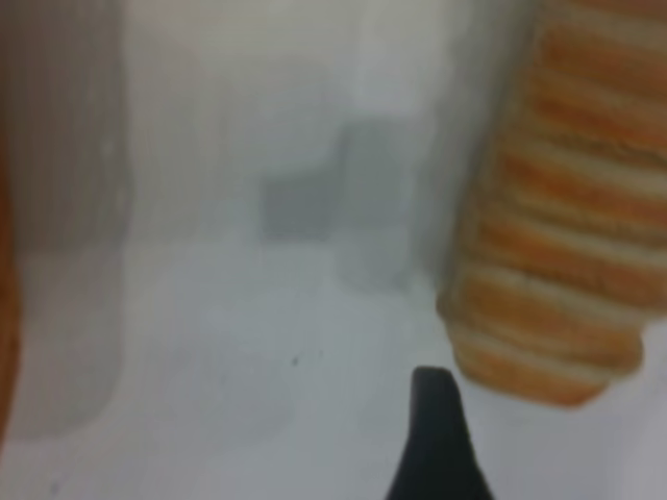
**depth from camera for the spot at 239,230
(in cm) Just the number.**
20.4

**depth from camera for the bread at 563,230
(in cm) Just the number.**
16.5

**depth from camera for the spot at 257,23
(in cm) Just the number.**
18.3

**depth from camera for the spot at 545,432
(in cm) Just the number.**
23.6

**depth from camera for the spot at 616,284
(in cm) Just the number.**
16.8

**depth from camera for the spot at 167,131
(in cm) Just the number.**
19.2

